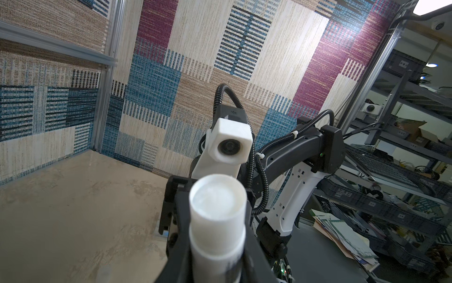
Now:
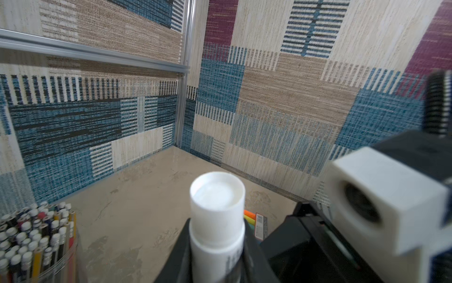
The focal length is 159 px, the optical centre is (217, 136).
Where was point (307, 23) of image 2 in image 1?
[235, 48]
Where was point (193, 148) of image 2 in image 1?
[119, 152]
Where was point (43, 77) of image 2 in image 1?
out of view
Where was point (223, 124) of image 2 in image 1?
[156, 127]
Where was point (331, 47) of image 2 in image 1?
[251, 73]
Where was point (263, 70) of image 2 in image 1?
[198, 80]
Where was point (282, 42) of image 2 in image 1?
[216, 59]
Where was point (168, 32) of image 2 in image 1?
[88, 12]
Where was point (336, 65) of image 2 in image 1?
[254, 87]
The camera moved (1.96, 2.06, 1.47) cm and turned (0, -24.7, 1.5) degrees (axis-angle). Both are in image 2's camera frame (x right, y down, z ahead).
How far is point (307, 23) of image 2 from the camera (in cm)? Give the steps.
In image 1: (235, 48)
Lens distortion: small, but non-square pixels can throw off triangulation
Estimated depth ≈ 53.4 cm
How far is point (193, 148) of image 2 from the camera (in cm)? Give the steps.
In image 1: (119, 152)
Lens distortion: small
Corrected for the turn = (119, 152) rotated by (0, 24.7, -1.5) degrees = (198, 151)
Disparity in x = 198 - 193 = 5 px, too small to triangulate
Estimated depth ≈ 88.9 cm
